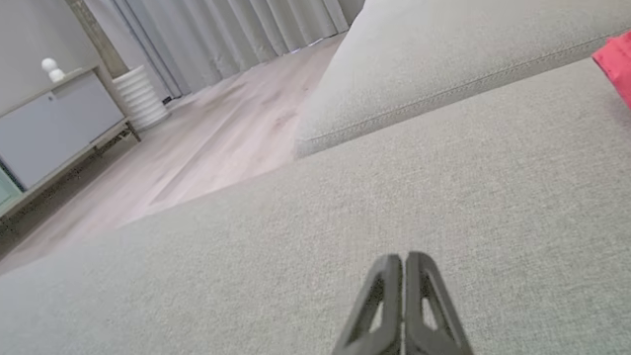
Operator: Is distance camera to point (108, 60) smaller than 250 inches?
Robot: Yes
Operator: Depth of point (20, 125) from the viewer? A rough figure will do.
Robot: 99 inches
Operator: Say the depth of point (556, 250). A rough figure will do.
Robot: 8 inches
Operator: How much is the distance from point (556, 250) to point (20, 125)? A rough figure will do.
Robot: 108 inches
